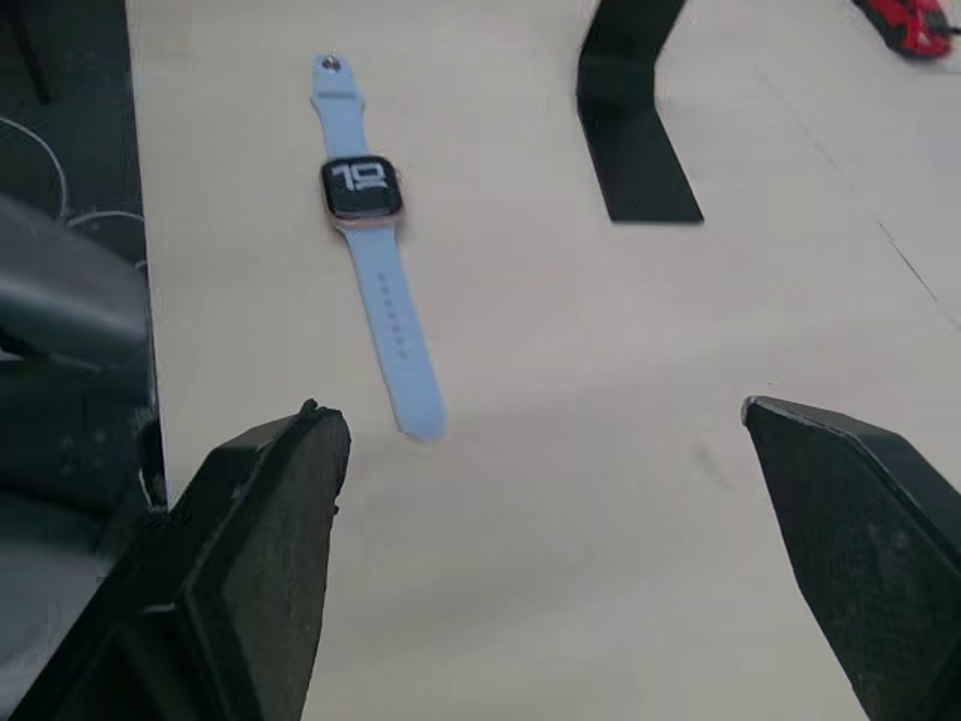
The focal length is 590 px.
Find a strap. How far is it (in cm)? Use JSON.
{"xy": [406, 367], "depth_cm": 24.2}
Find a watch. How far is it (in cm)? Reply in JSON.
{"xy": [358, 181], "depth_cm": 27.1}
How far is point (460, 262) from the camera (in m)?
0.27
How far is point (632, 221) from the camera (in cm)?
31.0
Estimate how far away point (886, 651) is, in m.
0.07
